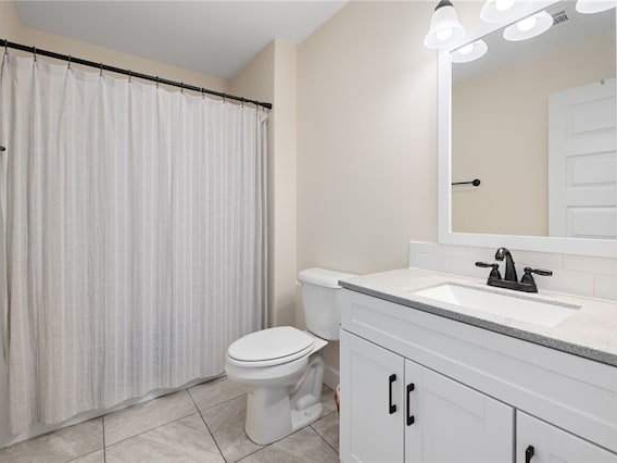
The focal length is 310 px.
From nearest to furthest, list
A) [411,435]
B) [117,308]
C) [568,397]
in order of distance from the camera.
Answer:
[568,397], [411,435], [117,308]

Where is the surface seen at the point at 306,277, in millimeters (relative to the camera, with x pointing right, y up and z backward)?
(-10, -278, -1860)

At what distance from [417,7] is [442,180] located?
0.87m

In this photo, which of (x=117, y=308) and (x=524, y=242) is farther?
(x=117, y=308)

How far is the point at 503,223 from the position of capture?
124 centimetres

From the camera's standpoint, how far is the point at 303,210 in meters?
2.30

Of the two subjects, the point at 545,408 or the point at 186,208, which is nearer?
the point at 545,408

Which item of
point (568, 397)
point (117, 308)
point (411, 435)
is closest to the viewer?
point (568, 397)

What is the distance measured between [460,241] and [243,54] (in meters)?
2.18

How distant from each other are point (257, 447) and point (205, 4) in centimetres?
250

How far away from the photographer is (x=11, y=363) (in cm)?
150

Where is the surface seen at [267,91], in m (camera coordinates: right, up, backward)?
(-0.31, 1.07, -2.36)

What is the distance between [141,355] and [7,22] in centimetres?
205

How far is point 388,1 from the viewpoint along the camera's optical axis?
5.40ft

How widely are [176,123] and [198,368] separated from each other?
1.61 metres

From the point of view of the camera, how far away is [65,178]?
162cm

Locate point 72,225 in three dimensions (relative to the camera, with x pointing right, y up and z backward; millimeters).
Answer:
(-1260, 32, -1637)

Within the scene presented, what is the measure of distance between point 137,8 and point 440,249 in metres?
2.26

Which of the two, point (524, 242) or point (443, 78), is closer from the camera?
point (524, 242)

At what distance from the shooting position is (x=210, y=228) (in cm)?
209

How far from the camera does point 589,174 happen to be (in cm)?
103

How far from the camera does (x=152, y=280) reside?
188cm

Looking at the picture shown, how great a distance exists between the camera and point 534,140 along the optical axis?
45.8 inches
